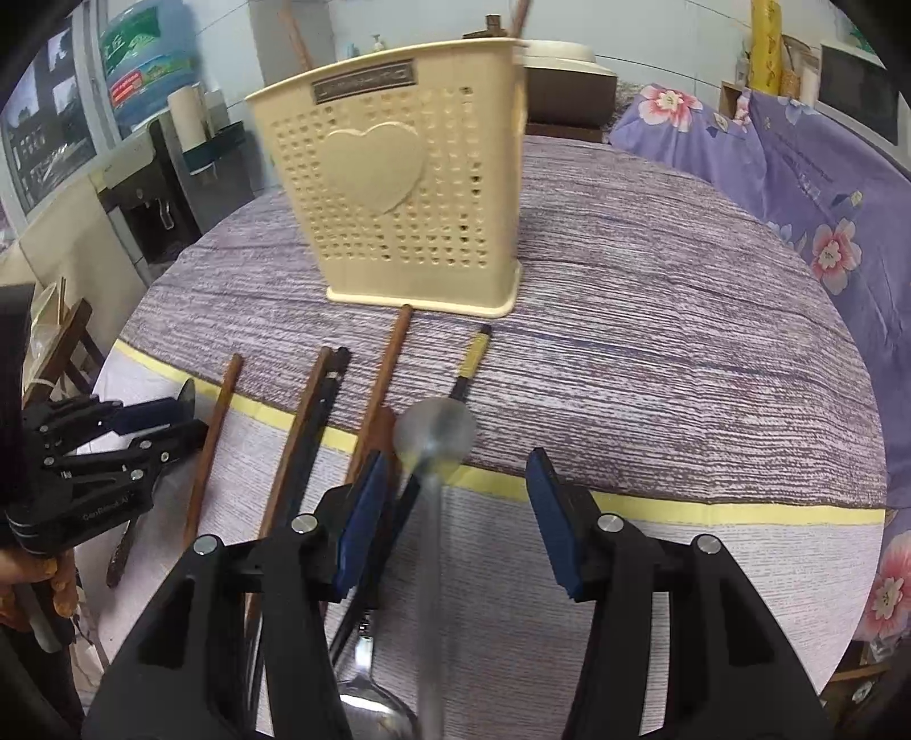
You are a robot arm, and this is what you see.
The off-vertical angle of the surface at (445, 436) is 78 degrees.
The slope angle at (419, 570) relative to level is 0 degrees.
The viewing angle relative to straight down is 38 degrees.
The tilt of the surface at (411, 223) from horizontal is 88 degrees.
